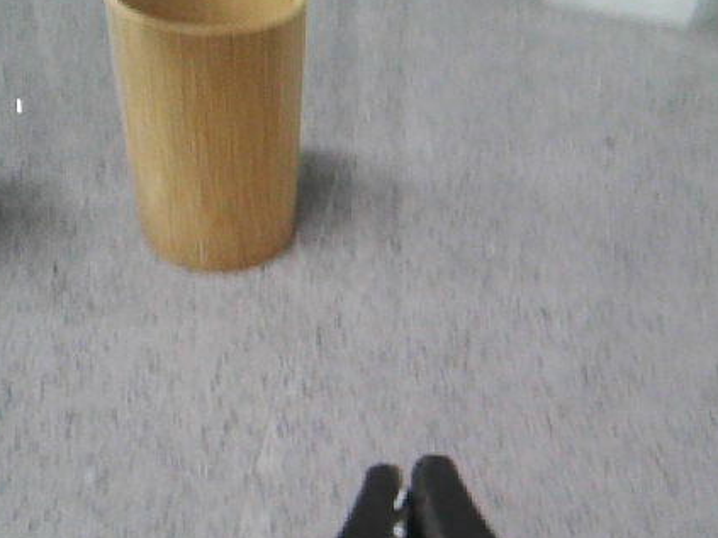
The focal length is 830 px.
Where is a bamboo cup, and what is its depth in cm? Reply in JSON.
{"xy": [226, 214], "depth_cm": 39.3}
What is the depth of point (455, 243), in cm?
45.5
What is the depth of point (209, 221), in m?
0.392
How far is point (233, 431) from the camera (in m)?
0.348
